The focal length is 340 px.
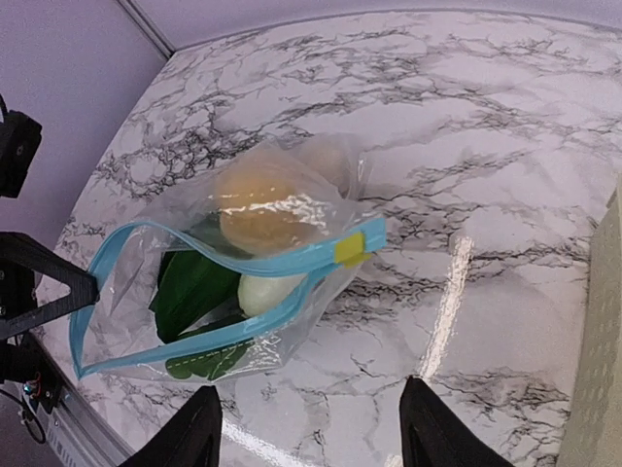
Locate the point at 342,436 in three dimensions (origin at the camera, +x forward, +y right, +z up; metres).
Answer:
(0.234, 0.031, -0.165)

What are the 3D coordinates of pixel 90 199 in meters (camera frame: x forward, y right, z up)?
(0.555, -0.410, 0.060)

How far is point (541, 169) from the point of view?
0.261m

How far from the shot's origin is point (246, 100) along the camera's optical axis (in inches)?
18.74

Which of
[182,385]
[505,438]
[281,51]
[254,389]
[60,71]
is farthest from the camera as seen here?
[60,71]

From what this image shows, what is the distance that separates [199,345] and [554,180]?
32.9cm

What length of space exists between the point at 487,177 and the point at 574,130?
12.4cm

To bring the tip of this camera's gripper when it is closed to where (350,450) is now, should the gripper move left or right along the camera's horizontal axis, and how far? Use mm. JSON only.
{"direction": "right", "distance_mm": 35}

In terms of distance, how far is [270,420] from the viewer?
0.857 ft

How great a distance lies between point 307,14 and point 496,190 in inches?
19.55

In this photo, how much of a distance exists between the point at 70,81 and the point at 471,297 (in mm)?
828

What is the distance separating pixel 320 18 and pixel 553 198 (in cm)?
49.1

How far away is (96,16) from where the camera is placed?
57.7 centimetres

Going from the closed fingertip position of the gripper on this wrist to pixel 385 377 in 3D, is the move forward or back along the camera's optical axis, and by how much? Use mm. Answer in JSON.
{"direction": "forward", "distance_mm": 150}

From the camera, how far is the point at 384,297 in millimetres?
274

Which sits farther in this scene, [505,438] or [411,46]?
[411,46]

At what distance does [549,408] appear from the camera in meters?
0.180

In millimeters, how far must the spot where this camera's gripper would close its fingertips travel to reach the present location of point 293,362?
196

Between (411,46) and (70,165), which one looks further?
(70,165)

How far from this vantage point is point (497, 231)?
25.8cm

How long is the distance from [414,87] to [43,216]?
730 mm

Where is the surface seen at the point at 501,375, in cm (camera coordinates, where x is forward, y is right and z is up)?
(20.8, 15.1, -10.9)

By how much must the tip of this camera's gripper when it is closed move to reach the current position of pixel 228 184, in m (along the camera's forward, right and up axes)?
(0.132, -0.054, 0.083)

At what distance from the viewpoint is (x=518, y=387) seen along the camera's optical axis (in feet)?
0.651

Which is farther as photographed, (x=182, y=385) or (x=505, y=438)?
(x=182, y=385)

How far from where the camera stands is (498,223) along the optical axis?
0.260 metres

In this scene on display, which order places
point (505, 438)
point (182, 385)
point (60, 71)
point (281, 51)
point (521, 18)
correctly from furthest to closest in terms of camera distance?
1. point (60, 71)
2. point (281, 51)
3. point (521, 18)
4. point (182, 385)
5. point (505, 438)
